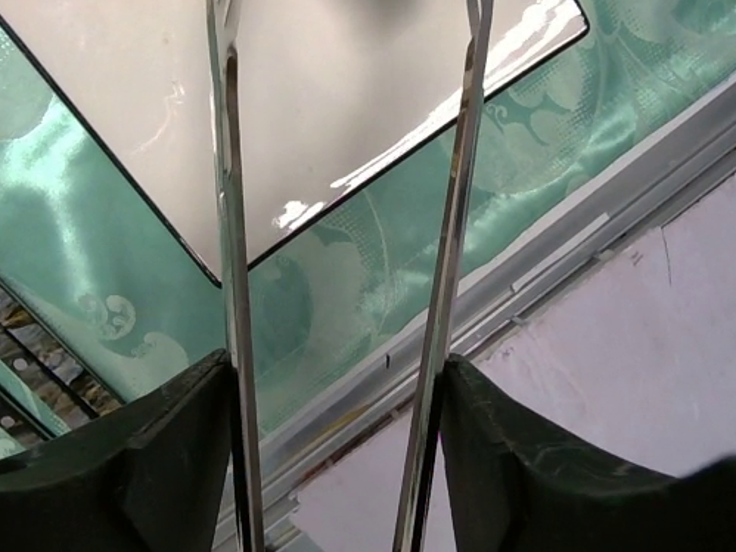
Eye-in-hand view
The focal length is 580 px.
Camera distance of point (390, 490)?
36.0 centimeters.
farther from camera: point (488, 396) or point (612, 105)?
Point (612, 105).
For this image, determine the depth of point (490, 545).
9.0 centimeters.
